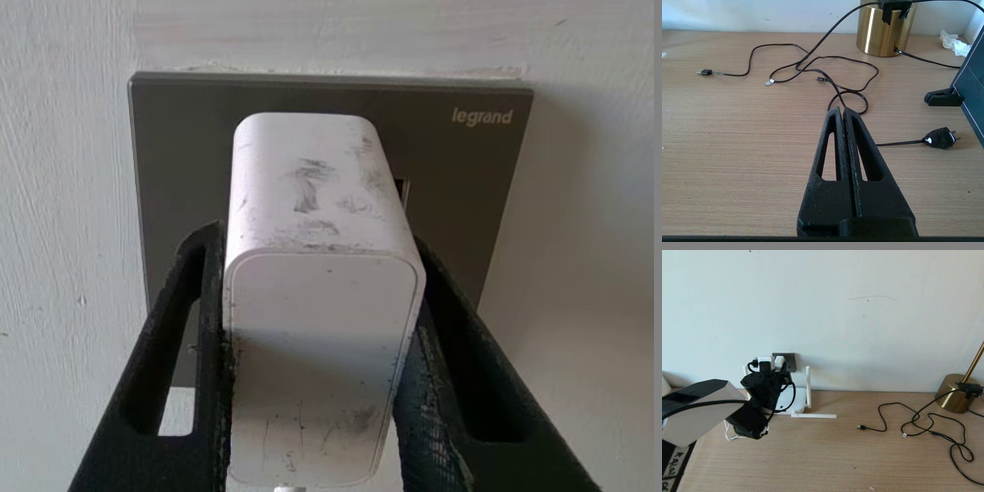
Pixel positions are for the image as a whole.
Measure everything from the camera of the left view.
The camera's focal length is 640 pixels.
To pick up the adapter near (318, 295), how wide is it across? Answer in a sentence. The estimated width of the adapter near (318, 295) is 3.0 centimetres.
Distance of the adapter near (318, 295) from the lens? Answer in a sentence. From the lens, the adapter near (318, 295) is about 9.6 centimetres away.
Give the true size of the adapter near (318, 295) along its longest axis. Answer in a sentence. The longest side of the adapter near (318, 295) is approximately 7.2 centimetres.
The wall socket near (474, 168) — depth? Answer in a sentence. The depth at the wall socket near (474, 168) is 15.1 centimetres.
